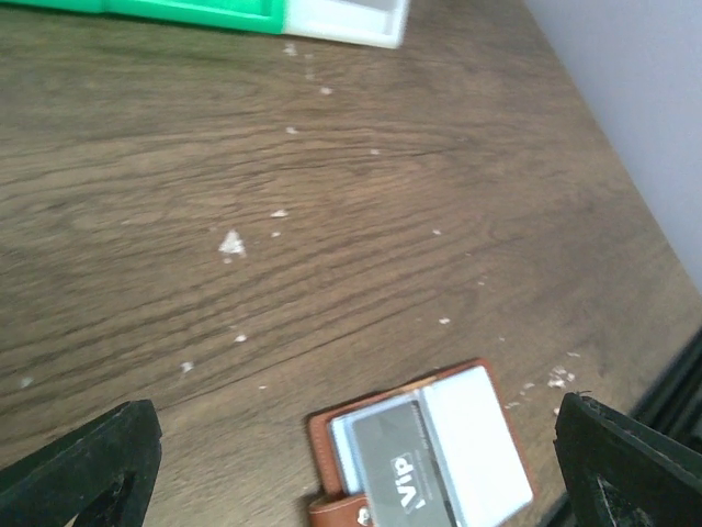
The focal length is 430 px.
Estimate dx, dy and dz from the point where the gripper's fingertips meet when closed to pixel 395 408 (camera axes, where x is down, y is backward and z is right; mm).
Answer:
(53, -172, 24)

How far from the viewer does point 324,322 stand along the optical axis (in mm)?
277

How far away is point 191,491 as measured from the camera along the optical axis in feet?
0.673

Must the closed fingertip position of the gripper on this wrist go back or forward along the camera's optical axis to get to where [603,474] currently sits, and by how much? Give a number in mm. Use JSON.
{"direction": "back", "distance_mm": 17}

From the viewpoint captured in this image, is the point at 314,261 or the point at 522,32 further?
the point at 522,32

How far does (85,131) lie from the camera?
0.246m

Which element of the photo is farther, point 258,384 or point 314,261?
point 314,261

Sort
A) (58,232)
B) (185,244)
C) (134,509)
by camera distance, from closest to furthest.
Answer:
(134,509)
(58,232)
(185,244)

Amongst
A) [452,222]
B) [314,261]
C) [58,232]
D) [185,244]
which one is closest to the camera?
[58,232]

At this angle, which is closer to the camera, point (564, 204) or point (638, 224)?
point (564, 204)

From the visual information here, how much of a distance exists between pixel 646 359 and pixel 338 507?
403 millimetres

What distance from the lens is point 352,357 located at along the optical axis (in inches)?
10.95

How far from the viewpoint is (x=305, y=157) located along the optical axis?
1.060 ft

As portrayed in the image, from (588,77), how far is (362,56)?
1.538 feet

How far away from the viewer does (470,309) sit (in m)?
0.350

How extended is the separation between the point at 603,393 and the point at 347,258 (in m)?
0.285

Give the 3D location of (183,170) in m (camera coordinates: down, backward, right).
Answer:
(-0.060, -0.268, -0.107)

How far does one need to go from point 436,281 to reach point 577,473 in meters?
0.258

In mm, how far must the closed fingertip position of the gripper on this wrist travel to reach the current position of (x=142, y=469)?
46

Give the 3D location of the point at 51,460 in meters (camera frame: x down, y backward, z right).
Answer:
(0.030, -0.066, -0.047)

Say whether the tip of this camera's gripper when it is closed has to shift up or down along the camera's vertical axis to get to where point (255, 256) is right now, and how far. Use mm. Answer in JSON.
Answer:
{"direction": "up", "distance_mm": 42}

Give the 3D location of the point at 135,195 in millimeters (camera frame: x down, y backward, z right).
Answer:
(-41, -246, -127)

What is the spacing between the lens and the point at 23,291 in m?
0.201

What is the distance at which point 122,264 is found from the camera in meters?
0.229

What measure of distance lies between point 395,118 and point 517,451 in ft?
0.968

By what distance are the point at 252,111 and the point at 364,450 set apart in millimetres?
243

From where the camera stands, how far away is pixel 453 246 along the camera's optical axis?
1.212ft
